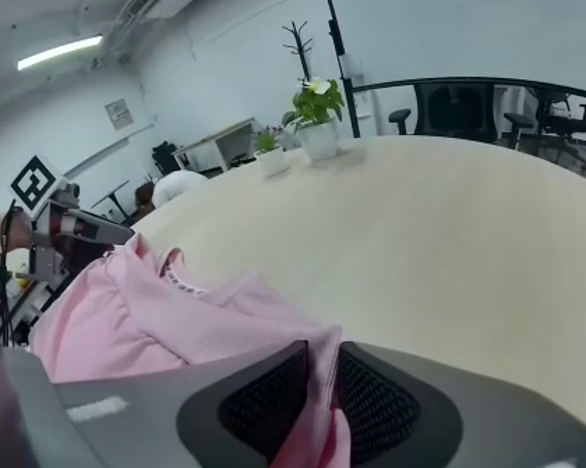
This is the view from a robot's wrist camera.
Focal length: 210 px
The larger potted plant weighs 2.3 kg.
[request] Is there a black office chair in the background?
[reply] Yes, there is a black office chair in the background.
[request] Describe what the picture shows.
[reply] A gripper holds part of a pink garment at the edge of a large pale table, with two potted plants on the table and office chairs in the background.
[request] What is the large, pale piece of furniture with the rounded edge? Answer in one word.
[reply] Table
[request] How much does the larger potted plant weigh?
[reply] The larger potted plant weighs 2.3 kg.
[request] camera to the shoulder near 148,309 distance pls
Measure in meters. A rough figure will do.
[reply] 0.17
